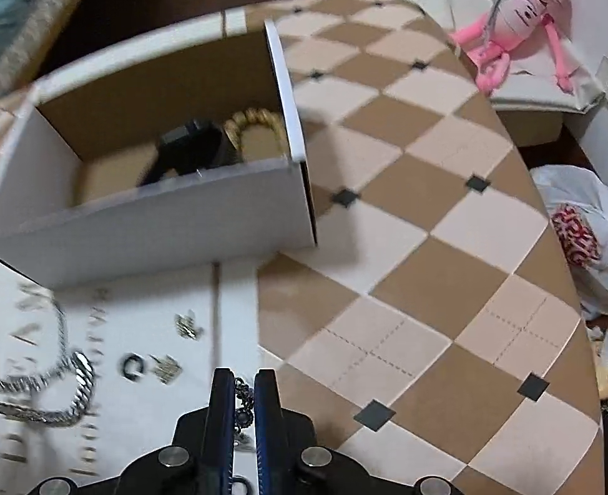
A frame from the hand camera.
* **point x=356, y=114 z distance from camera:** 0.25 meters
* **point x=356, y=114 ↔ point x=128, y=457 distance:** 0.25 meters
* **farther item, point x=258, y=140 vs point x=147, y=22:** point x=147, y=22
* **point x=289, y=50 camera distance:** 0.30 meters
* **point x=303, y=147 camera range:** 0.15 meters
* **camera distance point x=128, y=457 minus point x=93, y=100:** -0.06 meters
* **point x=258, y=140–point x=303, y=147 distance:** 0.11 meters
